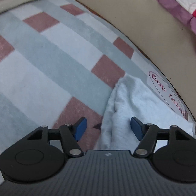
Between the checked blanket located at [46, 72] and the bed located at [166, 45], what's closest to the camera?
the checked blanket

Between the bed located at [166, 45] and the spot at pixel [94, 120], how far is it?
35.4 cm

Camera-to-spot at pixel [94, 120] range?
18.3 cm

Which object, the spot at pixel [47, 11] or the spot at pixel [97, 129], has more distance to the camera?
the spot at pixel [47, 11]

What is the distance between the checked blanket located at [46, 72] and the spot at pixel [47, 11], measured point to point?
21.6 cm

